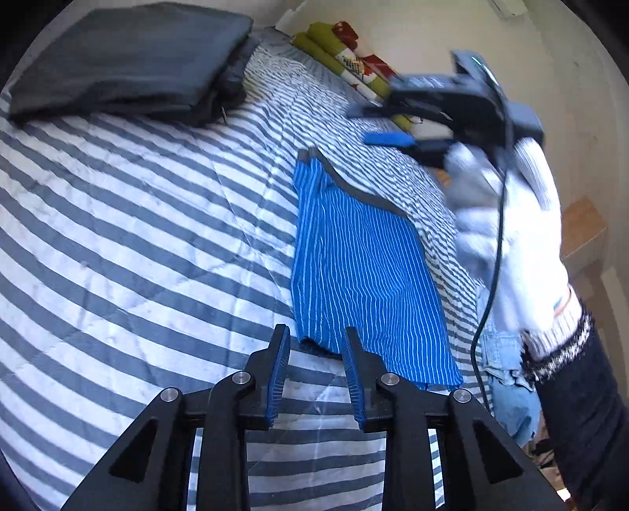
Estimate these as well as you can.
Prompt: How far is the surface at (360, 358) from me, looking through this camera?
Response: about 9.3 cm

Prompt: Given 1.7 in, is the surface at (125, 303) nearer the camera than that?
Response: no

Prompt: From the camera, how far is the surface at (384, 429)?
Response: about 6.2 cm

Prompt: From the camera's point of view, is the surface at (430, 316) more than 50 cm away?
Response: no

